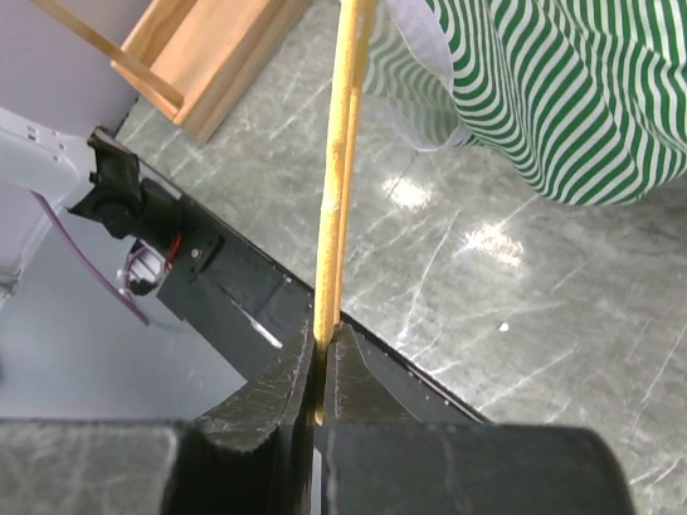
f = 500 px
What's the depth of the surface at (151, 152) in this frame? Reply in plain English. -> Somewhere near 29.1 inches.
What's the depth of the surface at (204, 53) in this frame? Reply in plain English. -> Somewhere near 29.0 inches.
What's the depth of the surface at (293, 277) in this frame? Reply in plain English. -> Somewhere near 21.7 inches.
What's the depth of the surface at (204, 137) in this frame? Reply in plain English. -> Somewhere near 26.7 inches.
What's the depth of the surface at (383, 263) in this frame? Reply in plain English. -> Somewhere near 19.7 inches.
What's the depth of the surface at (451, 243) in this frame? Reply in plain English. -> Somewhere near 18.6 inches.
